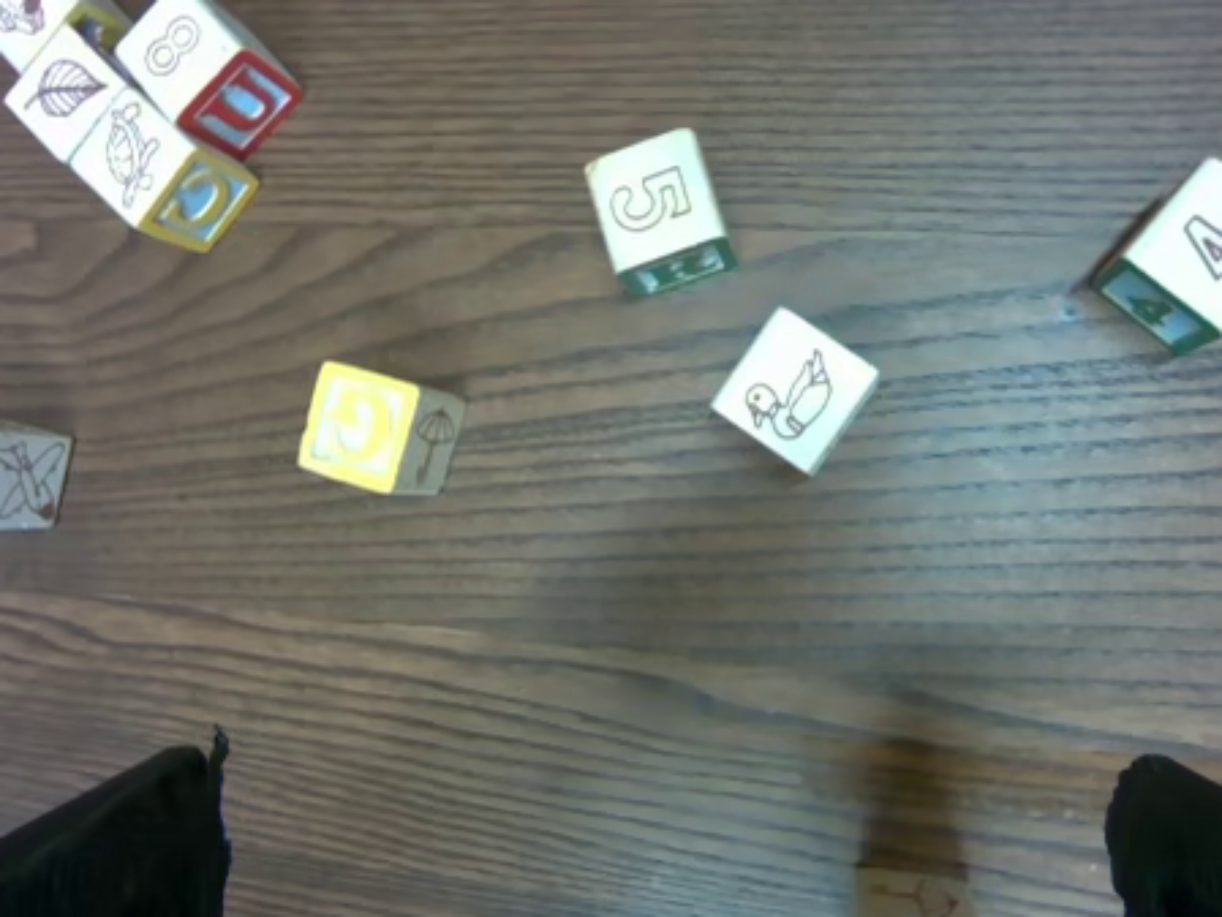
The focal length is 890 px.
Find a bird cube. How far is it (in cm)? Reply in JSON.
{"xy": [796, 393], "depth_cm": 21.6}
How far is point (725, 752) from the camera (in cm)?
24.6
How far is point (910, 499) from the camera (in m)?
0.24
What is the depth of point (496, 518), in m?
0.26
